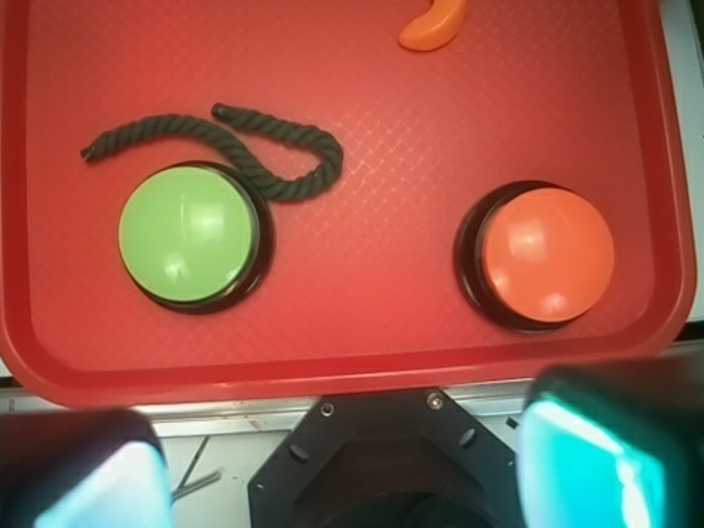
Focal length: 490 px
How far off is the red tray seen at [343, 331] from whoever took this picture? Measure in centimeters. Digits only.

28.4

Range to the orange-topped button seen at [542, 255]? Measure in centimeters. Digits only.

25.5

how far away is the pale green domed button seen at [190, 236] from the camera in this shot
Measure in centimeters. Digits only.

24.8

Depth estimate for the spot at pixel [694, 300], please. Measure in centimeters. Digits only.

29.4

